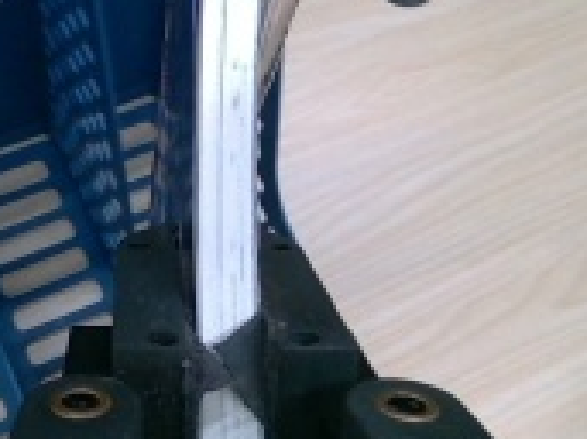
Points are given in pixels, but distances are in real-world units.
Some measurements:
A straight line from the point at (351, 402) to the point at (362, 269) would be 442 millimetres long.
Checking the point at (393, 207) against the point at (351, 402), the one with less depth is the point at (351, 402).
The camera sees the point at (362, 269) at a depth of 517 millimetres.
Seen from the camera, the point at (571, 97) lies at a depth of 617 millimetres.
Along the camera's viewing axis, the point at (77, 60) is 348 millimetres out.
